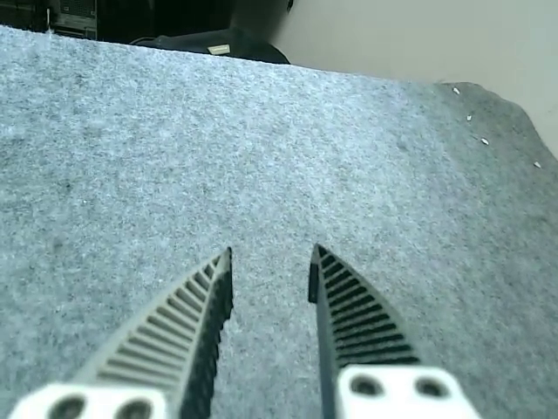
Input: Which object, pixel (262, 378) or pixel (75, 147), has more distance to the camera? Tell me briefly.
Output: Looking at pixel (262, 378) and pixel (75, 147), the one further back is pixel (75, 147).
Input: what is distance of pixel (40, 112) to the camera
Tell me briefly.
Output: In this image, the depth of pixel (40, 112) is roughly 0.24m.
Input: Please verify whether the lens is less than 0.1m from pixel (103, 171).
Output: no
